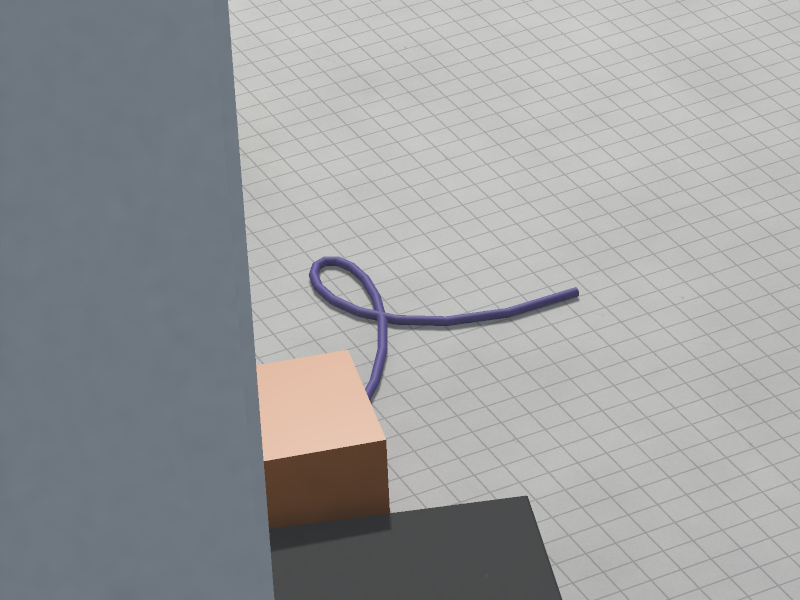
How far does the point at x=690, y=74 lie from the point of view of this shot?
around 42.8 in

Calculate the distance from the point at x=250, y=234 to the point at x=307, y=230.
around 0.7 in

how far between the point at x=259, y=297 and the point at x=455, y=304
around 2.4 in

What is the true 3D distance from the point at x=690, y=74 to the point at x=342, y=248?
around 6.3 in

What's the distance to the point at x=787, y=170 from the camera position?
around 40.5 in

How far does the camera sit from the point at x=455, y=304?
around 38.2 in

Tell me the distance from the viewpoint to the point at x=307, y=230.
around 39.8 in

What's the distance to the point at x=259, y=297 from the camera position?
around 38.5 in

